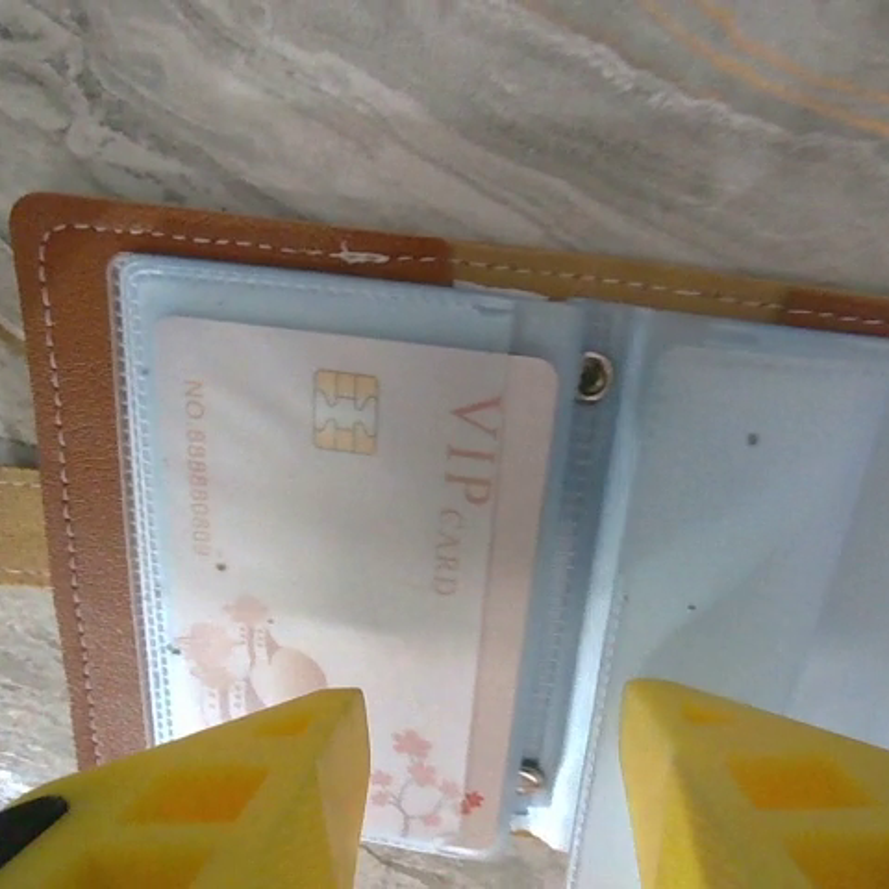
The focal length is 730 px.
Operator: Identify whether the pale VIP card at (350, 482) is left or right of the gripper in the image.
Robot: I'm going with left.
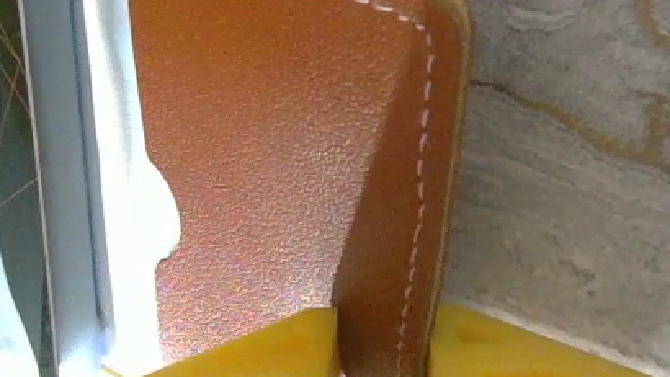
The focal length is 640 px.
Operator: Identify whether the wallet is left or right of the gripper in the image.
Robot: I'm going with left.
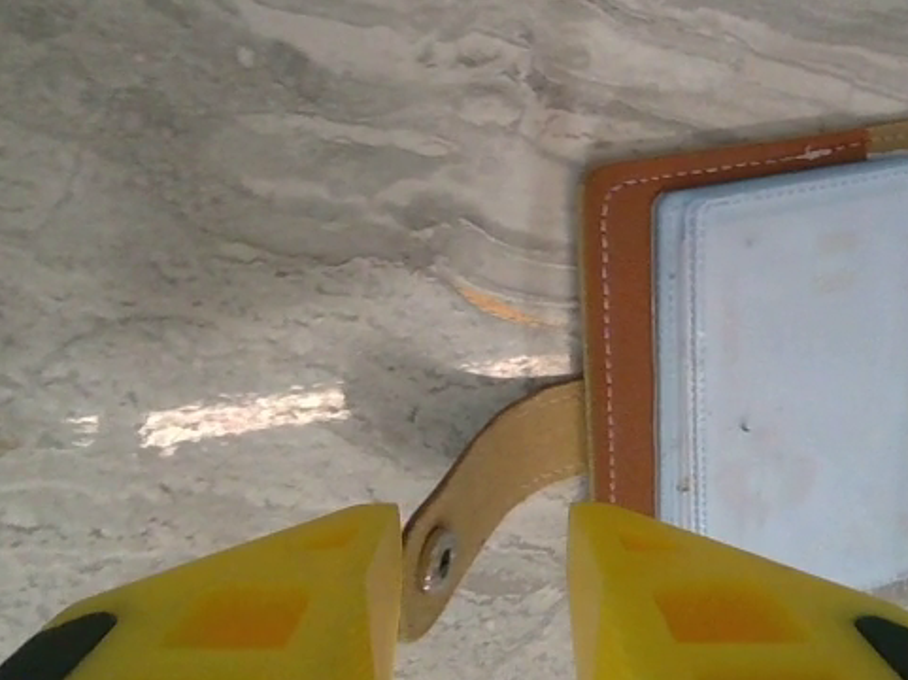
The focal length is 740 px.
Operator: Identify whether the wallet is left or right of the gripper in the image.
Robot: I'm going with right.
